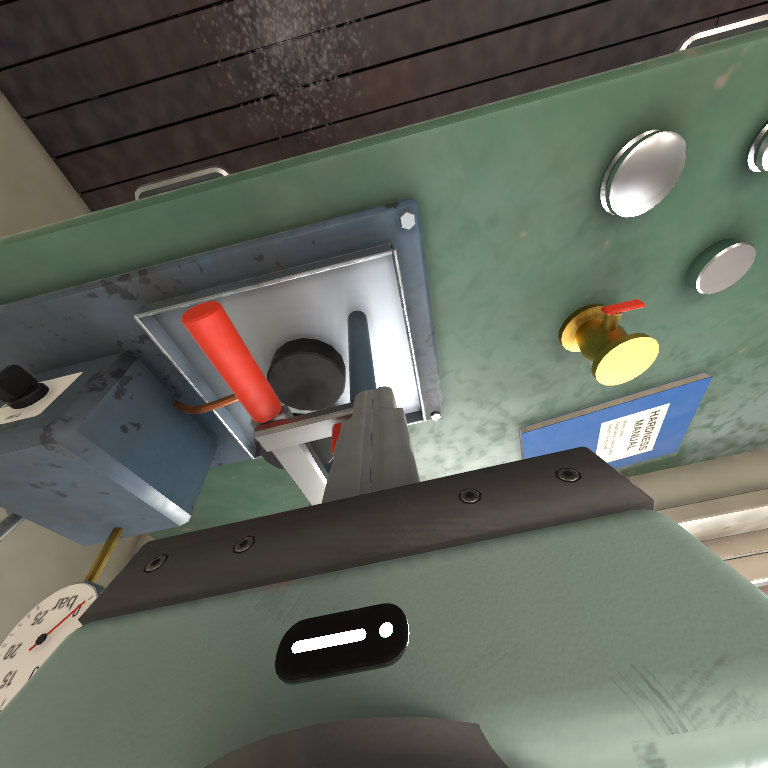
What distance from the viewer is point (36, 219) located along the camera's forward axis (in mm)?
800

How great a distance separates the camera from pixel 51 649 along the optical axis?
256mm

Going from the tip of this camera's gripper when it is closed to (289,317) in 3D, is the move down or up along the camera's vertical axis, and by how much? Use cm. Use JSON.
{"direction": "up", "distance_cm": 8.6}

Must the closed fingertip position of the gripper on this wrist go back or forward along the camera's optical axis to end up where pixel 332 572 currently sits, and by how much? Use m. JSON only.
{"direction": "back", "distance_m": 0.129}

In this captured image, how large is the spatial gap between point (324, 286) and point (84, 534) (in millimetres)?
387

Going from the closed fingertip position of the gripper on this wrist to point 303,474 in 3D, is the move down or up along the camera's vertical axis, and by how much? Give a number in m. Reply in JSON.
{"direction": "down", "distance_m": 0.070}

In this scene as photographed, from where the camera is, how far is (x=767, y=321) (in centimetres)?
43.6

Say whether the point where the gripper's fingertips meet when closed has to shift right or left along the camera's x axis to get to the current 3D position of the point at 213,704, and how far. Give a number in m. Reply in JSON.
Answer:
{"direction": "left", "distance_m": 0.018}

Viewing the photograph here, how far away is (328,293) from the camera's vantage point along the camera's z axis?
1.056ft

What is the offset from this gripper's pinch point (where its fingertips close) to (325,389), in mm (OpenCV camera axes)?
(-66, -7, 180)

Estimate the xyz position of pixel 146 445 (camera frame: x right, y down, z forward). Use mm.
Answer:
(-251, 65, 325)

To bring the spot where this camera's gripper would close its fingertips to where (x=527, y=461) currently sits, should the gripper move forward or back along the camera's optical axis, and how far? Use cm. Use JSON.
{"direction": "back", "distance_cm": 11.4}

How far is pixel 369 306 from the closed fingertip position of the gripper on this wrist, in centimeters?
18.1

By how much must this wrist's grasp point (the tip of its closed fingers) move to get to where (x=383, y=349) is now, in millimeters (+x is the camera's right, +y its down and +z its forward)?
(3, -56, 189)

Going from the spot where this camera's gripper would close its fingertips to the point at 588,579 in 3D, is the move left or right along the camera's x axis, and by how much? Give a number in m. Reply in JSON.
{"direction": "right", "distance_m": 0.033}

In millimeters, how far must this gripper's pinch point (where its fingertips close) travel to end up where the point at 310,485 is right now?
155

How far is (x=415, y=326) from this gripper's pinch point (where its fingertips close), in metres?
0.200

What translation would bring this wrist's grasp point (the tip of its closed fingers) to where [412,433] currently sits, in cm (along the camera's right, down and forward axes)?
(5.1, 6.8, 32.6)

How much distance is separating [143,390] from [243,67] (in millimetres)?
962

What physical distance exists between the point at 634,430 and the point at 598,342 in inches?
11.96
